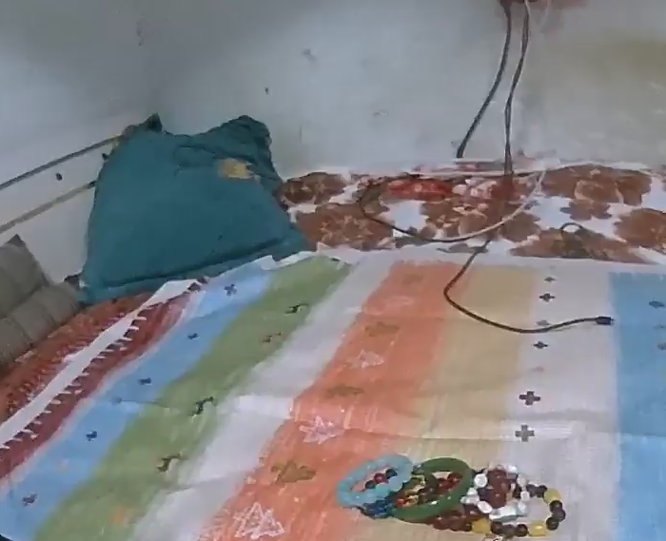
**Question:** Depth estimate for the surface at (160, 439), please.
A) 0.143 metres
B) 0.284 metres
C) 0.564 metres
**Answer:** C

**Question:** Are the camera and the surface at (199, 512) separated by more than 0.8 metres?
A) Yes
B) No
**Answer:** B

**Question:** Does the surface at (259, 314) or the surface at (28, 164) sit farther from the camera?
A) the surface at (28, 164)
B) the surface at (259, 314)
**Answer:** A

